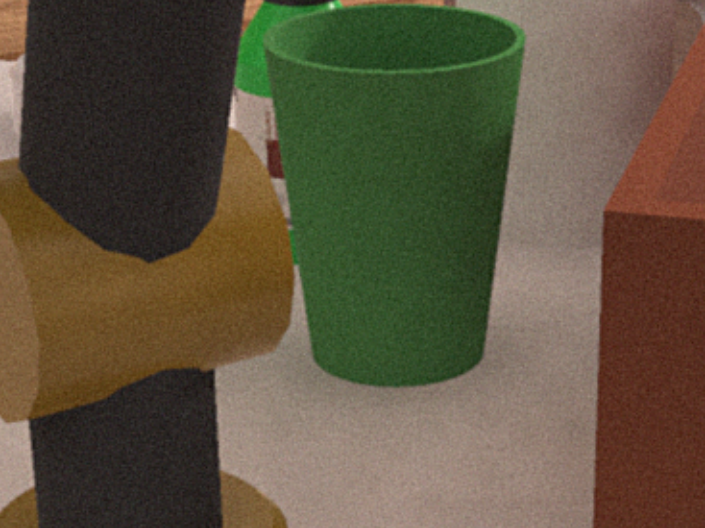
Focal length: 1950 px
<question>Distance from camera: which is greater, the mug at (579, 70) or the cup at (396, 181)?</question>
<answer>mug</answer>
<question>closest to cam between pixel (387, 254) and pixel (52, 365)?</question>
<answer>pixel (52, 365)</answer>
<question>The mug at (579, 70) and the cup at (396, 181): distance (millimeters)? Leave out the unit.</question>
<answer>154</answer>
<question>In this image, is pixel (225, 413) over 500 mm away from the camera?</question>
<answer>yes</answer>
